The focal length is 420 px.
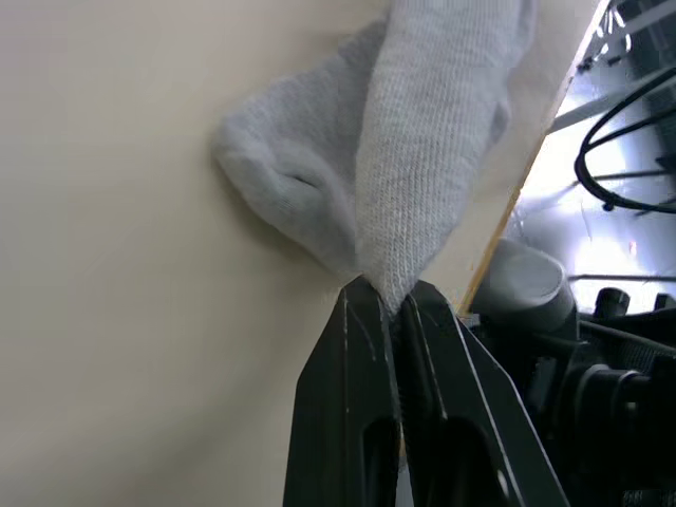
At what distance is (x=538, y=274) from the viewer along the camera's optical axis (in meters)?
0.413

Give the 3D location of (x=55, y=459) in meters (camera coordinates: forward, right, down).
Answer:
(0.098, -0.067, 0.050)

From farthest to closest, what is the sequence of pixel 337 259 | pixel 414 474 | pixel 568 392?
pixel 568 392 → pixel 337 259 → pixel 414 474

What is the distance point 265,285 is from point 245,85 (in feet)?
0.205

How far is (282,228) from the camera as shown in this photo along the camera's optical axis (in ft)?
0.406

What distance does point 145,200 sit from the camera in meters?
0.113

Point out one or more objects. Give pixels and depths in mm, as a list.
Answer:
- grey knit (423, 158): 87 mm

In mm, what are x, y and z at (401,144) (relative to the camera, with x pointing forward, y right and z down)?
(89, 14, -23)

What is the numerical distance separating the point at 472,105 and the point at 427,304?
2.10 inches

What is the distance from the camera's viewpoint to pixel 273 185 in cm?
11.9

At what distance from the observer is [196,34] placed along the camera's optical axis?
125 mm

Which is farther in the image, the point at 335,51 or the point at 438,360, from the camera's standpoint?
the point at 335,51

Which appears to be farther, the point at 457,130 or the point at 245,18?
the point at 245,18

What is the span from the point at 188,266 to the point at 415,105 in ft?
0.240

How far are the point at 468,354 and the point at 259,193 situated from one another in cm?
7.7

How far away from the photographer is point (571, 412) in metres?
0.274

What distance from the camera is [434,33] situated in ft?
0.356

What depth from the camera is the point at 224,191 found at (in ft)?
0.395
